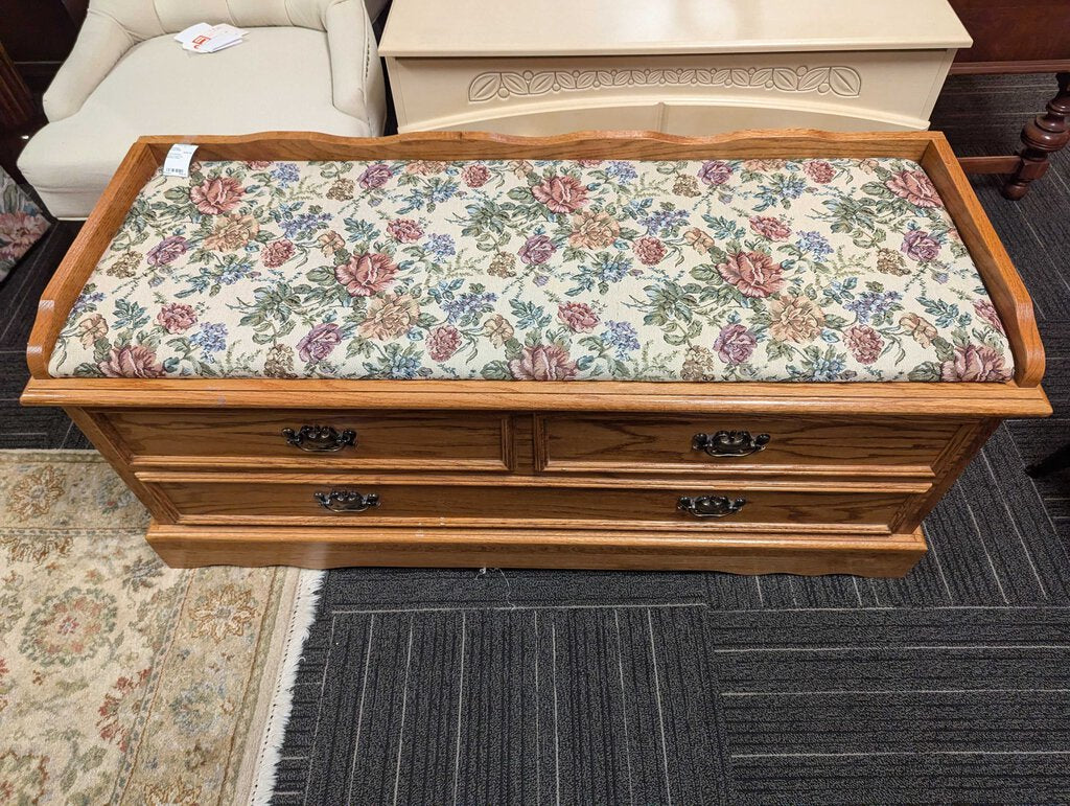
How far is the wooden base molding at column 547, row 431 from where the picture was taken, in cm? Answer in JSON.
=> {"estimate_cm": 111.8}
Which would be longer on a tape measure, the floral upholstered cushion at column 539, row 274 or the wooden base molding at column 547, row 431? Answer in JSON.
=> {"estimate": "wooden base molding"}
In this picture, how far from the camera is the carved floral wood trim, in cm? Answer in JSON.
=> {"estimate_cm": 146.8}
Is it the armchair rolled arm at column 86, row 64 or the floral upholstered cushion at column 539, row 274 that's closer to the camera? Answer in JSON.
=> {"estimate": "floral upholstered cushion"}
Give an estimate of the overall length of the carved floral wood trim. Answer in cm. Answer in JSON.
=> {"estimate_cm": 59.8}
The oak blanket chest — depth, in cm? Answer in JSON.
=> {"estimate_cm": 105.5}
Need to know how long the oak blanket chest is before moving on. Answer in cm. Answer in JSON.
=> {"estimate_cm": 119.8}
